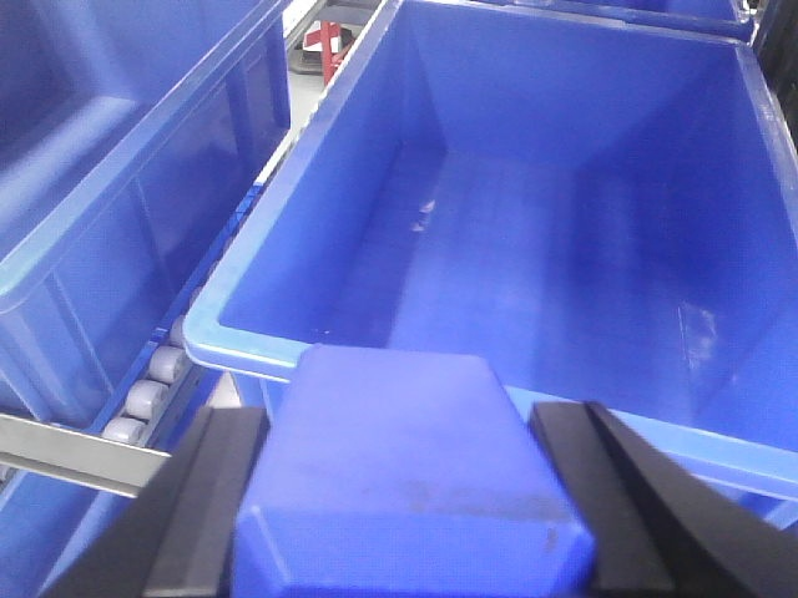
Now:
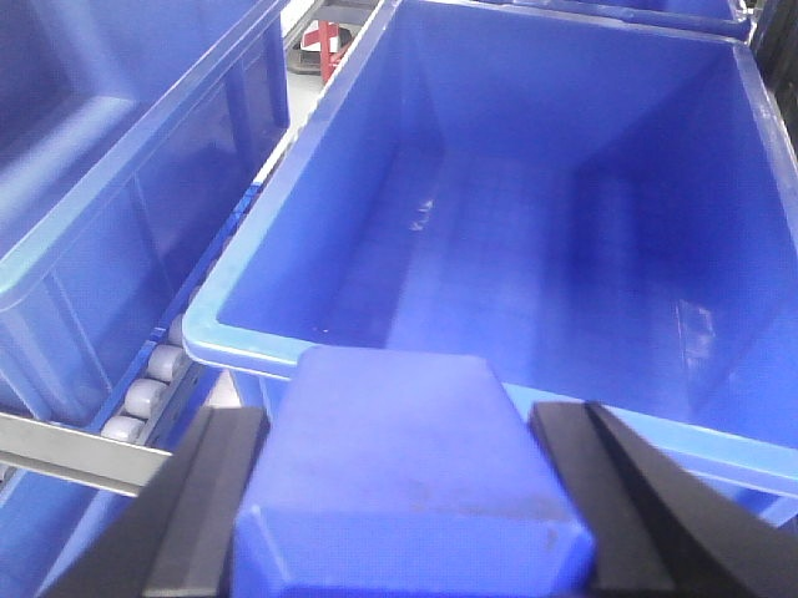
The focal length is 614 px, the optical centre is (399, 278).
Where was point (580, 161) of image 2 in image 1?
[581, 162]
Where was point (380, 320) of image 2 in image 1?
[382, 322]
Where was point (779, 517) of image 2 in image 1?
[783, 520]
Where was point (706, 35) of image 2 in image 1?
[708, 36]
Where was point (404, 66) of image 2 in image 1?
[406, 67]
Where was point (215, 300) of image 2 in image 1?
[216, 302]
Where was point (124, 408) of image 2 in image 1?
[124, 409]
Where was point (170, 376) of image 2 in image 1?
[171, 378]
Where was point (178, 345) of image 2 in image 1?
[179, 347]
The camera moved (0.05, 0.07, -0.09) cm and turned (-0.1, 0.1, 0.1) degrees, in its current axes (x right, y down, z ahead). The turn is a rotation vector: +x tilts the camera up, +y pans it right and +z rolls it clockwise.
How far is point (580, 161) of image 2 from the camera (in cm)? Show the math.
Same point in image 1: (581, 162)
Lens distortion: small
Without the rotation = (581, 162) rotated by (0.1, -0.1, -0.1) degrees = (580, 161)
Parallax in x = 580 − 580 = 0 px, too small to triangulate
Estimated depth ≈ 69.8 cm
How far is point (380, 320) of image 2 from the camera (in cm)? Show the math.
Same point in image 1: (382, 322)
Lens distortion: small
Without the rotation = (382, 322) rotated by (0.1, -0.1, -0.1) degrees = (381, 321)
Parallax in x = 381 − 380 = 1 px, too small to triangulate
Estimated depth ≈ 54.0 cm
